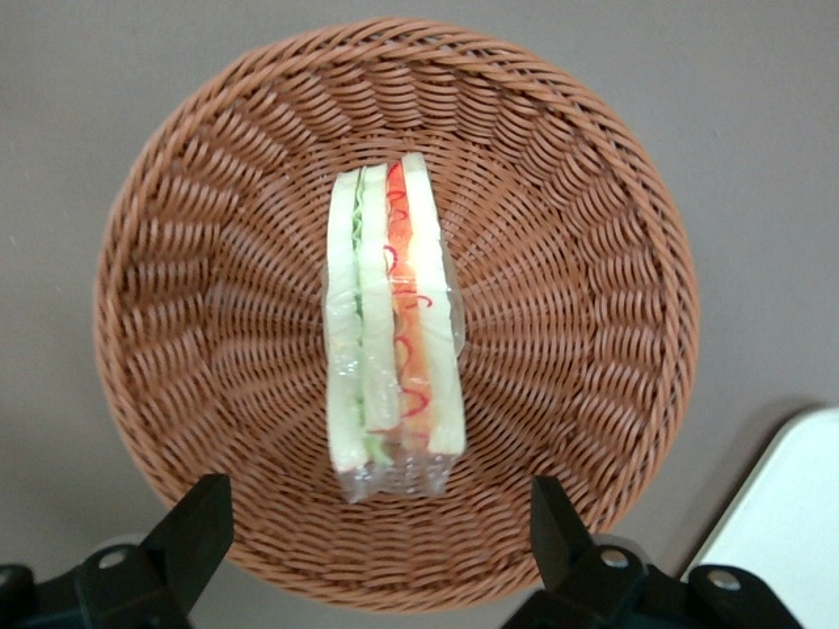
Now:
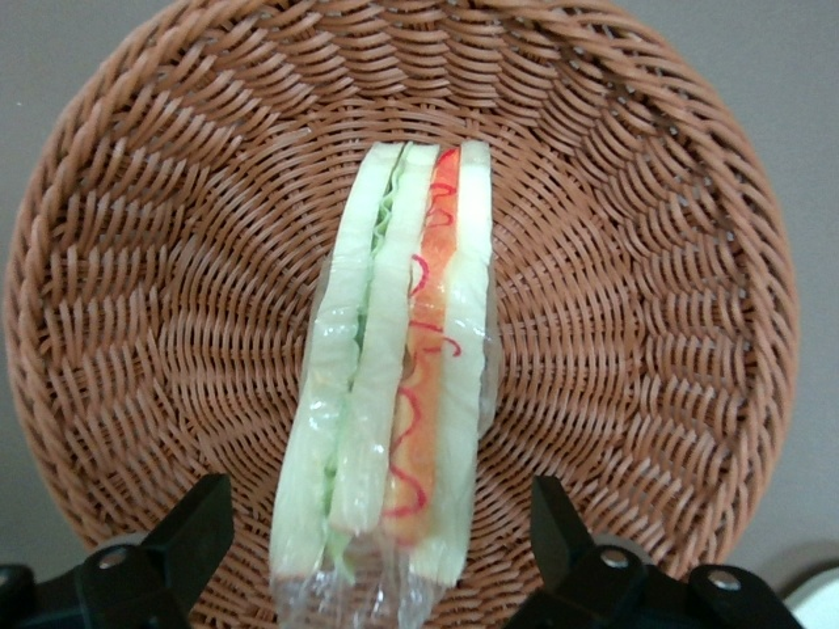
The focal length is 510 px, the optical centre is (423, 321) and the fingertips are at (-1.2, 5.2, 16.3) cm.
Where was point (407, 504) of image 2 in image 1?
[416, 407]
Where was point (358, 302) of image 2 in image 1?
[352, 287]
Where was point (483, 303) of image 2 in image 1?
[441, 266]
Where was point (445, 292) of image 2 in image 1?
[412, 265]
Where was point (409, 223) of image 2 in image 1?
[377, 224]
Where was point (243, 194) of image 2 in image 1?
[249, 238]
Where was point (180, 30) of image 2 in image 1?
[181, 131]
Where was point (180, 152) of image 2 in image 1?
[196, 218]
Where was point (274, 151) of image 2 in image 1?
[265, 199]
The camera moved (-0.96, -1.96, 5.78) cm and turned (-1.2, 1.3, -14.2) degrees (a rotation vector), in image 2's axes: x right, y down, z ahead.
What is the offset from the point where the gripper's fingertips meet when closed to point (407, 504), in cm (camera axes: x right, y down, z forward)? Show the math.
In image 1: (416, 407)
Lens distortion: small
Corrected for the turn = (416, 407) rotated by (1.2, -1.3, 14.2) degrees = (385, 390)
Disparity in y = 390 - 504 = -114 px
Pixels from centre = 390 - 321 = 69 px
Depth = (focal length * move down - pixels from centre * move ahead) / disparity = (510 * (-1.96) - 69 * 5.78) / (-114) = (-999.6 - 398.82) / (-114) = -1398.42 / (-114) = 12.3 cm
Right of the camera = (x - centre x) * depth / focal length = (407 - 423) * 12.3 / 510 = -0.4 cm
Down from the camera = (y - centre y) * depth / focal length = (504 - 321) * 12.3 / 510 = 4.4 cm
Offset = (right, down, depth) - fingertips = (-0.4, 4.4, 12.3) - (-1.2, 5.2, 16.3) = (0.8, -0.8, -4.0) cm
Between the fingers? maybe
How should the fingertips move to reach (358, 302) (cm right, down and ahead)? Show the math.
In image 1: (352, 287)
Lens distortion: small
Corrected for the turn = (352, 287) rotated by (1.2, -1.3, 14.2) degrees = (352, 258)
Disparity in y = 258 - 302 = -44 px
Pixels from centre = 258 - 321 = -63 px
Depth = (focal length * move down - pixels from centre * move ahead) / disparity = (510 * (-1.96) - (-63) * 5.78) / (-44) = (-999.6 - (-364.14)) / (-44) = -635.46 / (-44) = 14.4 cm
Right of the camera = (x - centre x) * depth / focal length = (358 - 423) * 14.4 / 510 = -1.8 cm
Down from the camera = (y - centre y) * depth / focal length = (302 - 321) * 14.4 / 510 = -0.5 cm
Offset = (right, down, depth) - fingertips = (-1.8, -0.5, 14.4) - (-1.2, 5.2, 16.3) = (-0.6, -5.7, -1.9) cm
Between the fingers? no
